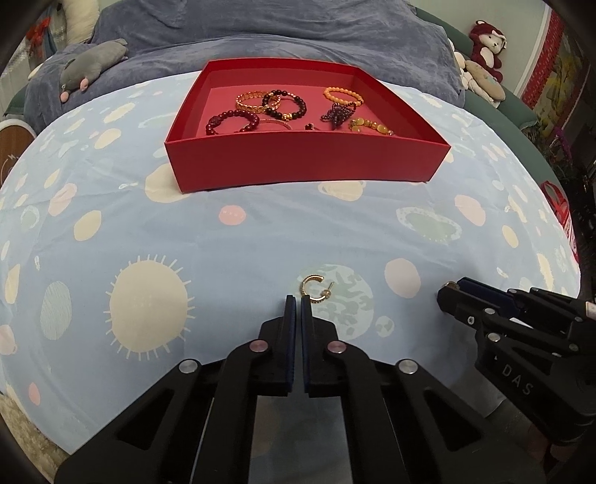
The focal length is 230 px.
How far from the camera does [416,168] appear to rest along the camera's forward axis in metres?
0.19

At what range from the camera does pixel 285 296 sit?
0.13 metres

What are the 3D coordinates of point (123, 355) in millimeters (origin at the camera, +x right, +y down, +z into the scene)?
(-105, 68, 95)

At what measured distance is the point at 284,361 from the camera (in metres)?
0.07

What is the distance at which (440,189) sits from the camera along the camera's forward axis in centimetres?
21.0

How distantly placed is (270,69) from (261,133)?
24.0 centimetres

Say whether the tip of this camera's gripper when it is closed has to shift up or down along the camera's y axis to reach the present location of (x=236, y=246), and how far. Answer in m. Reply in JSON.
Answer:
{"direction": "up", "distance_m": 0.032}

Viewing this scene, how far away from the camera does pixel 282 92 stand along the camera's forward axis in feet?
0.85

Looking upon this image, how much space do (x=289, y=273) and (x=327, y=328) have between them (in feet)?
0.17

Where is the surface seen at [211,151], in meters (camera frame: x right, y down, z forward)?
(-0.058, -0.060, 0.137)

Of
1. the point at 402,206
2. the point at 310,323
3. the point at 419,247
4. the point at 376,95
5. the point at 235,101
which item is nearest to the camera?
the point at 310,323

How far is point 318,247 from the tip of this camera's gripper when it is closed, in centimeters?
4.1

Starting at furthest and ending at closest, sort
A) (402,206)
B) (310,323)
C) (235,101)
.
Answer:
(235,101) → (402,206) → (310,323)

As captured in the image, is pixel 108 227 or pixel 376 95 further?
pixel 376 95

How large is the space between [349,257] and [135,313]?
0.15 meters

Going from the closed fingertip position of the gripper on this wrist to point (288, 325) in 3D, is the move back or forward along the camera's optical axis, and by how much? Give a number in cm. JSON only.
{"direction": "back", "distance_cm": 3.5}

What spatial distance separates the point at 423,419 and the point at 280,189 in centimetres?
16.8

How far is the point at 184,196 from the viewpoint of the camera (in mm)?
162

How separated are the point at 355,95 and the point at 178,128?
284mm

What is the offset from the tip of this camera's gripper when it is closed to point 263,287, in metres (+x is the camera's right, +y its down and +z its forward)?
(-0.020, -0.008, 0.003)

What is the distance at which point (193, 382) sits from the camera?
5.8 centimetres

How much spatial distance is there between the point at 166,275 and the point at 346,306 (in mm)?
115

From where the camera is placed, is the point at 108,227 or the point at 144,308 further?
the point at 108,227

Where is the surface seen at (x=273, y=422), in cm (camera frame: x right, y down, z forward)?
(-1.3, 9.5, 9.3)

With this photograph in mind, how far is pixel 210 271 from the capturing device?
0.13 meters

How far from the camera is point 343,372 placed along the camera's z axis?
0.07m

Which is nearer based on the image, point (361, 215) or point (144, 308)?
point (144, 308)
